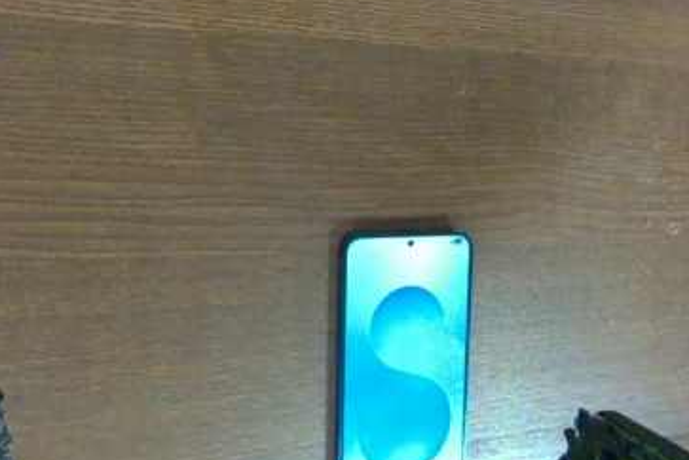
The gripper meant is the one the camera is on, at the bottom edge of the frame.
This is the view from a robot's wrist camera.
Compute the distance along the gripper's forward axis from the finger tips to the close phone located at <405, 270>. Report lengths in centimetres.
20.6
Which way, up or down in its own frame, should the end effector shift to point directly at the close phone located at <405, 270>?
down
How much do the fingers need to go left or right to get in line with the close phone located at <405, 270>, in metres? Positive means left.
-0.055
